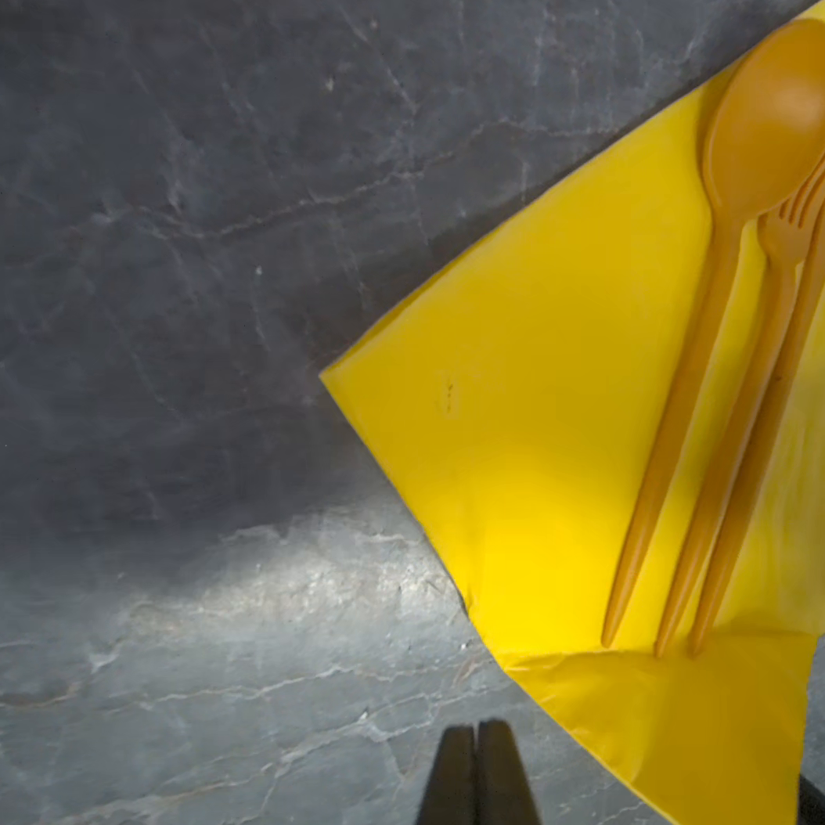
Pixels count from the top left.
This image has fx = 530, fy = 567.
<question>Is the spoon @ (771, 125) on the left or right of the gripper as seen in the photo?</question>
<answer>Pretty sure it's right.</answer>
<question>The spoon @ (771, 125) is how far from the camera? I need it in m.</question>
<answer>Approximately 0.15 m.</answer>
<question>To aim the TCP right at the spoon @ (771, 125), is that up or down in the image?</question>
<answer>Looks like up.</answer>
